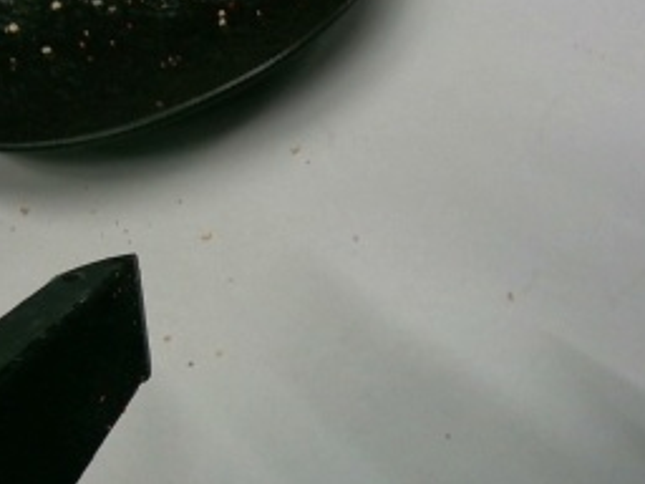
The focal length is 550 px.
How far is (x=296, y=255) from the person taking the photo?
15.3 cm

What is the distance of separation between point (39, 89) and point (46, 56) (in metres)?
0.025

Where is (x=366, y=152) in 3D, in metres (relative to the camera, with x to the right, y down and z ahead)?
(0.014, -0.028, 0.169)

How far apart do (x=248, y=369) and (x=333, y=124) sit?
0.085m

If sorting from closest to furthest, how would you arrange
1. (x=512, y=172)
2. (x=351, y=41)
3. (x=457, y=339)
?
(x=457, y=339)
(x=512, y=172)
(x=351, y=41)

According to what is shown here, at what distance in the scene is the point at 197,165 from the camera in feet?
0.599

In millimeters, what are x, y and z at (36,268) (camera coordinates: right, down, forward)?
(-86, 8, 172)

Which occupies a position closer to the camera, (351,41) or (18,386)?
(18,386)

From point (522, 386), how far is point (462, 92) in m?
0.098

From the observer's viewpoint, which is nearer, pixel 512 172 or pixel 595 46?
pixel 512 172

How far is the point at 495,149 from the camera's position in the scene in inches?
6.22

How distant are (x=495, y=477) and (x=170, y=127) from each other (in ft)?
0.501

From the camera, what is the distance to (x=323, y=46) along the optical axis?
0.204 m

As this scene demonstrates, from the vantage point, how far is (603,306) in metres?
0.124

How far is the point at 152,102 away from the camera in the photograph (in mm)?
175

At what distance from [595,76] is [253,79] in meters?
0.107

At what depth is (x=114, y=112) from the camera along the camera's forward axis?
17.7 cm

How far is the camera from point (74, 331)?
0.074m

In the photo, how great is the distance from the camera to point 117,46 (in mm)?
217

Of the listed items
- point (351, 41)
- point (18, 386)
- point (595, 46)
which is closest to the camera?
point (18, 386)

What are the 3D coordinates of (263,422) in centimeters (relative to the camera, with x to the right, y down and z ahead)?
(-1.3, 4.2, 12.8)

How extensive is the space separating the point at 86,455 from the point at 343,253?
0.086 meters

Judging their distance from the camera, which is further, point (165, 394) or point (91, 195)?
point (91, 195)
